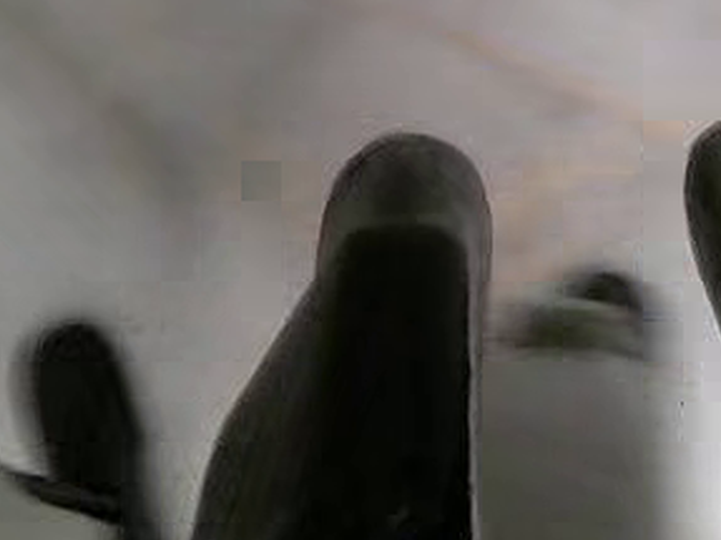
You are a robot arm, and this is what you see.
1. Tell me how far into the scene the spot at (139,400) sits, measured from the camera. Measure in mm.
Approximately 672 mm
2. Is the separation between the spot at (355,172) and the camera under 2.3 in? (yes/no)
No
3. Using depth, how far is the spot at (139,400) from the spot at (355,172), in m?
Approximately 0.597 m
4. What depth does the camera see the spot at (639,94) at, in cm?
Approximately 58.9 cm
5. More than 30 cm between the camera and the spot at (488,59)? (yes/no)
Yes
